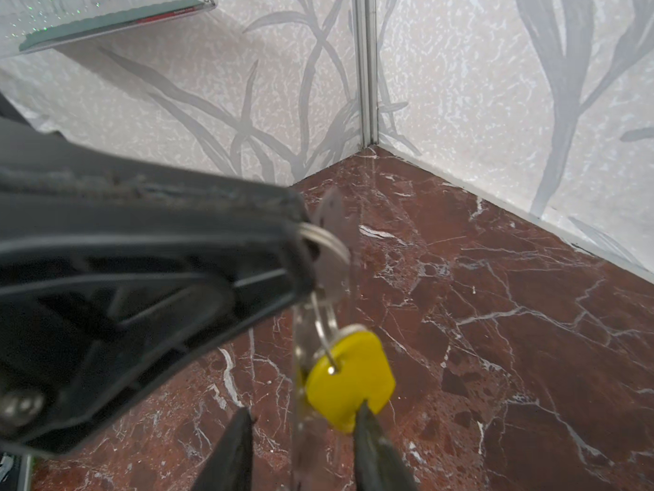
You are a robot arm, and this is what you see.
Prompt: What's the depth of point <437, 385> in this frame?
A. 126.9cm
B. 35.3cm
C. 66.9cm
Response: B

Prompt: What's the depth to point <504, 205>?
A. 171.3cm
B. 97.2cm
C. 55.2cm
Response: C

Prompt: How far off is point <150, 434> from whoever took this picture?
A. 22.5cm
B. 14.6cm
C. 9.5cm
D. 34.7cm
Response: D

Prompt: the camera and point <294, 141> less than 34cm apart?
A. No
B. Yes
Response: A

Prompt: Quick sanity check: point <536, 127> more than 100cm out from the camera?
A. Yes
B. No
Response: B

